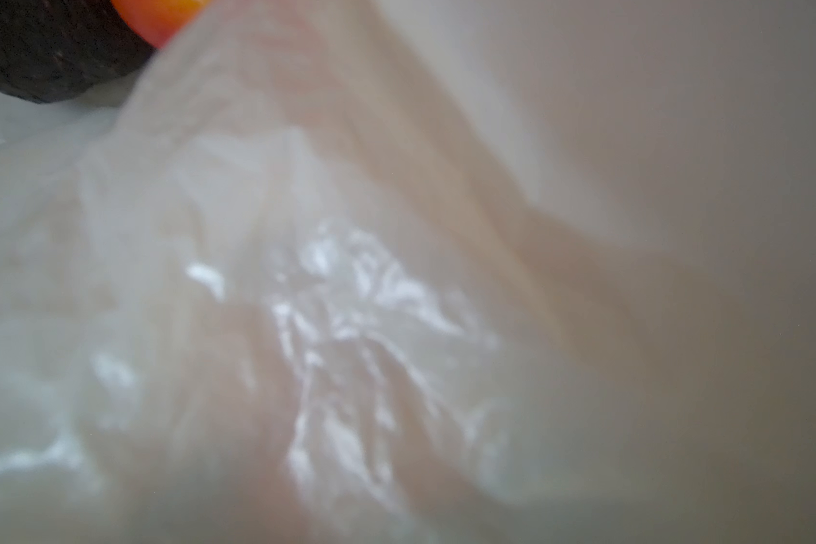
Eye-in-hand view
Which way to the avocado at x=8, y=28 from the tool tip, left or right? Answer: Left
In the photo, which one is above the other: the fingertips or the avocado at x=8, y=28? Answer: The avocado at x=8, y=28
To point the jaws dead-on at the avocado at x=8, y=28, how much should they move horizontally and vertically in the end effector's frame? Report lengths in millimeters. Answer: Left: 113 millimeters, up: 105 millimeters
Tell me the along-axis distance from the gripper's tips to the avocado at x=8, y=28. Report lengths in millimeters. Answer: About 64 millimeters
